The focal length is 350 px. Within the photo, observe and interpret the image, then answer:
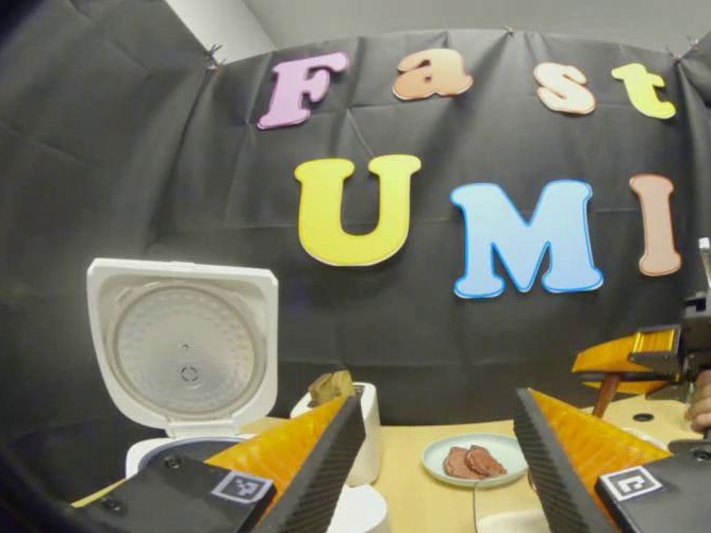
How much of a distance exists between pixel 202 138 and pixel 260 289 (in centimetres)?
92.1

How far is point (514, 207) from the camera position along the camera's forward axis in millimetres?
786

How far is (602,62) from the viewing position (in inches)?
29.11

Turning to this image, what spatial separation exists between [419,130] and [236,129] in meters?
0.622

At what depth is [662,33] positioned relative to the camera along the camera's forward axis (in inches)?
42.32

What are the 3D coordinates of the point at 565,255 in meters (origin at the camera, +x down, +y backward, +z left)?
(-0.027, -0.732, -0.522)

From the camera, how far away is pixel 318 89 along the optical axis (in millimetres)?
993

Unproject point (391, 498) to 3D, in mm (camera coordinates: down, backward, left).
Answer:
(472, -475, -33)

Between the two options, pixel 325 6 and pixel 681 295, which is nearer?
pixel 681 295

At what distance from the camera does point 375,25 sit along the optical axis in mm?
1939

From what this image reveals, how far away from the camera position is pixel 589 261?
0.712 meters

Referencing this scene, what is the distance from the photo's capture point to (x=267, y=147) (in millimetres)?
995

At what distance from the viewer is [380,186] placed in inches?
34.97

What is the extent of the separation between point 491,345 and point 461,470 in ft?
1.216

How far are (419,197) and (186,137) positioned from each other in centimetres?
89.2

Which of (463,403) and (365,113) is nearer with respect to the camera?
(463,403)

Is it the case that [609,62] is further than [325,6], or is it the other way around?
[325,6]
